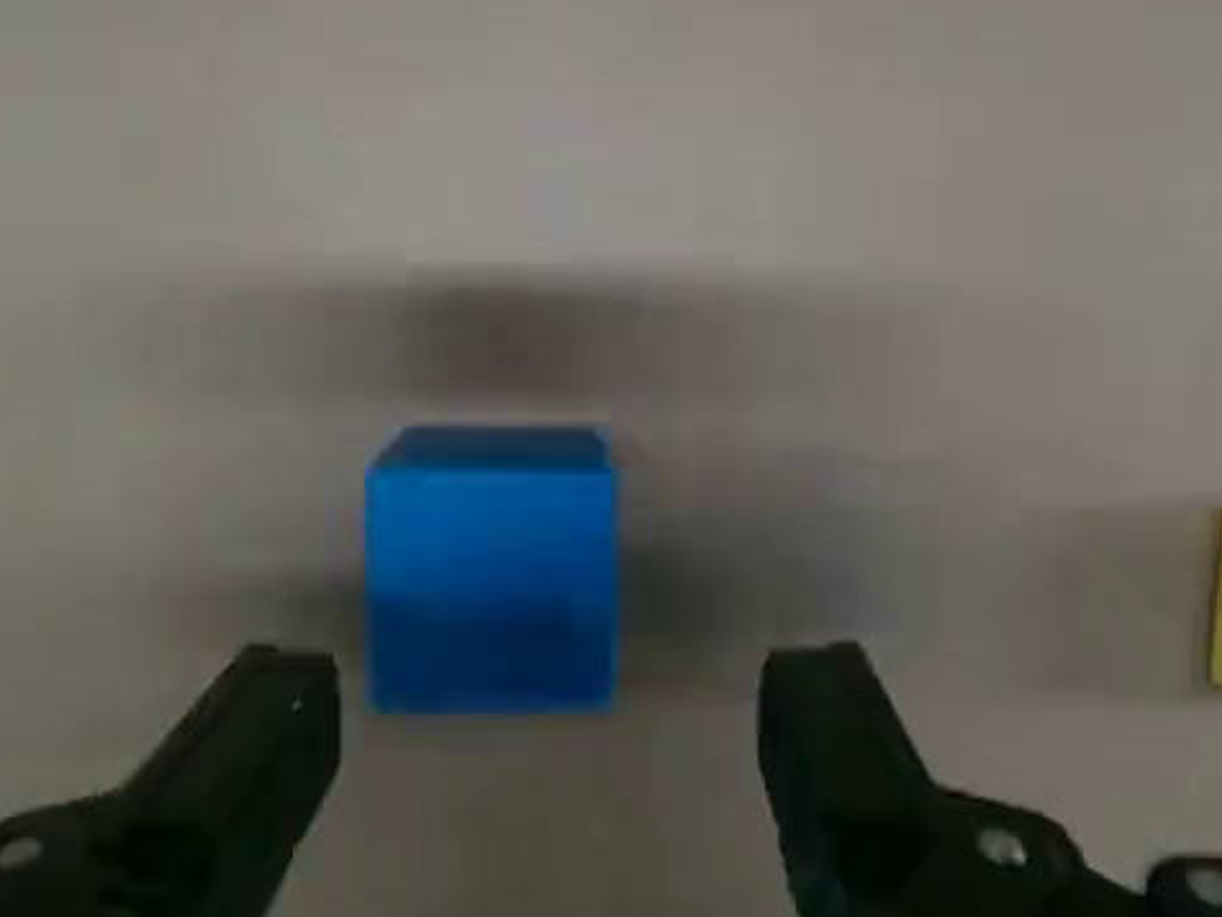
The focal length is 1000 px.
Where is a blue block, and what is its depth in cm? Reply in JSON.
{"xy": [489, 517], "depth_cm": 19.1}
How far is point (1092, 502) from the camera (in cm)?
25.3
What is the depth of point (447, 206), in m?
0.235
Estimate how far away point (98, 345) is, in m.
0.232
